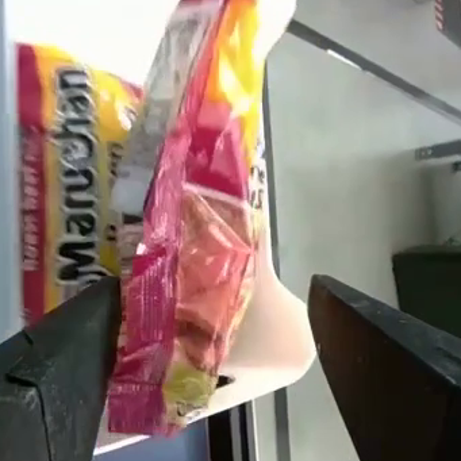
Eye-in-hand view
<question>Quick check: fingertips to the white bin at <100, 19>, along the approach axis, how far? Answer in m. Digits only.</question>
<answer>0.156</answer>
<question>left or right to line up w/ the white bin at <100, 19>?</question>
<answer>left</answer>
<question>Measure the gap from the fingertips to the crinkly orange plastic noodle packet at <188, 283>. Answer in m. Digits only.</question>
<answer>0.011</answer>
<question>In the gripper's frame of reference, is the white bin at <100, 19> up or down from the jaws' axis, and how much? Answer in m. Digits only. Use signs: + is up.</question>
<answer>0.076</answer>
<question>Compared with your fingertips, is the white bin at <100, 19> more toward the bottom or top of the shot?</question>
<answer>top</answer>
